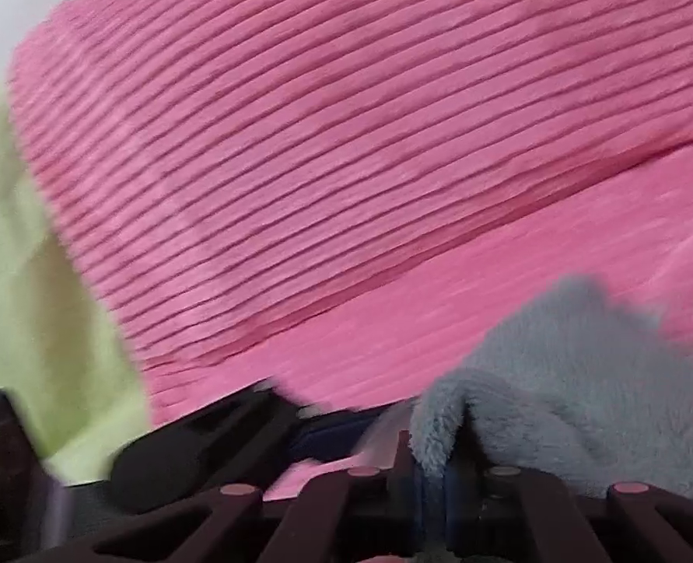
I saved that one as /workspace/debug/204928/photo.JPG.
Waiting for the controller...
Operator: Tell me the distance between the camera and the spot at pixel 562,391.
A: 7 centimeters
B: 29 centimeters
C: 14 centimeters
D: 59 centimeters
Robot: C
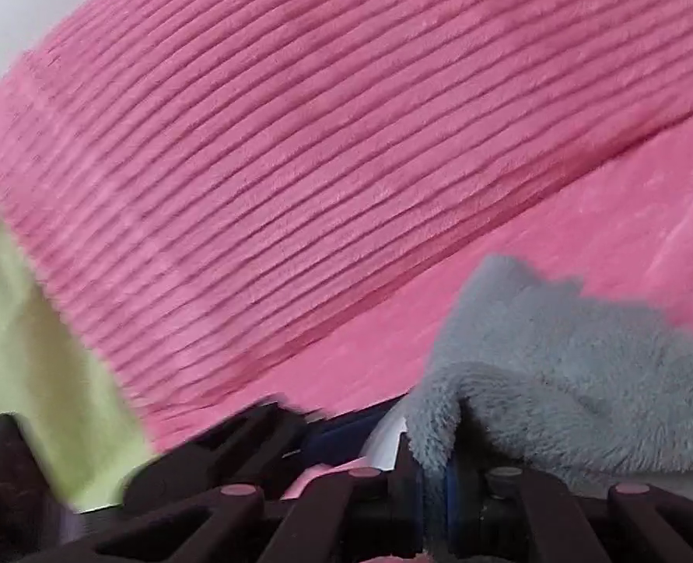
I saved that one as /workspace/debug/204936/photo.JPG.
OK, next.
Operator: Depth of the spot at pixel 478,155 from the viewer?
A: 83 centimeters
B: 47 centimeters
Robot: B
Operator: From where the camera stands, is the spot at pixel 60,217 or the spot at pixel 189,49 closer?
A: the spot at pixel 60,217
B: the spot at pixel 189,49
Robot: B
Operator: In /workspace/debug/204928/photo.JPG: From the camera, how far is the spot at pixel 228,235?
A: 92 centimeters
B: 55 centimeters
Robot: B
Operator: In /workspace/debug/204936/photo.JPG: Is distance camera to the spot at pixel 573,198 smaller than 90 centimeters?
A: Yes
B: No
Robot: A
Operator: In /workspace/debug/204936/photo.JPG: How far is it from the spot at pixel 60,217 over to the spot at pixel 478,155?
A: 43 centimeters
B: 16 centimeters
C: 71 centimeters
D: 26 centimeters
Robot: A
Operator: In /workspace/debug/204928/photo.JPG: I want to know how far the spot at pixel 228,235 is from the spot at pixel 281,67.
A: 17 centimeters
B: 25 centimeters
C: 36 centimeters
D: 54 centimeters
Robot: A
